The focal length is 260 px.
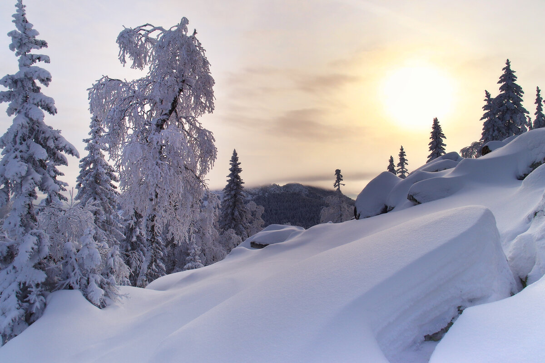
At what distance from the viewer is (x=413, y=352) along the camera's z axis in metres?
3.05

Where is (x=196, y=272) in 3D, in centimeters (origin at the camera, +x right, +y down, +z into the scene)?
(-269, 326, 936)

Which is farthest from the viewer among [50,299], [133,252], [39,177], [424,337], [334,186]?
[334,186]

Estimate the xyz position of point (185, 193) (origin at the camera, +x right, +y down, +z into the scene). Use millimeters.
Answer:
(-3727, 532, 11195)

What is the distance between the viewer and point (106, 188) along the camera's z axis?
56.8ft

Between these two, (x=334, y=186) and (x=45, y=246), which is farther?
(x=334, y=186)

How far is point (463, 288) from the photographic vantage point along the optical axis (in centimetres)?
347

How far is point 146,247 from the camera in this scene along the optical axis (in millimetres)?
19906

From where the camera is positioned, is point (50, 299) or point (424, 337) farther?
point (50, 299)

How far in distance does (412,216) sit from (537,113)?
37437 millimetres

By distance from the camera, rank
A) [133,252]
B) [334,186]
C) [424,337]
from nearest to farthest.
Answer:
[424,337], [133,252], [334,186]

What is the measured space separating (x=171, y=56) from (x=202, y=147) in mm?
3808

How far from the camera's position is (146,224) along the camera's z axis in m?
11.4

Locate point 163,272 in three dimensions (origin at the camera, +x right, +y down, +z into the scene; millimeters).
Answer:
(-9455, 7955, 22828)

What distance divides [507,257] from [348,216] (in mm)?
29669

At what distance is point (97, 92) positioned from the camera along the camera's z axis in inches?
413

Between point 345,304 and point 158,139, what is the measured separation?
353 inches

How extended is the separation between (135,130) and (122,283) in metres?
5.85

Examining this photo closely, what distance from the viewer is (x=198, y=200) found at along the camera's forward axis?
11891 millimetres

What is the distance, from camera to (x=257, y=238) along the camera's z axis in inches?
631

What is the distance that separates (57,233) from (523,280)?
11.1 metres

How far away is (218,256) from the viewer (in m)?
24.0
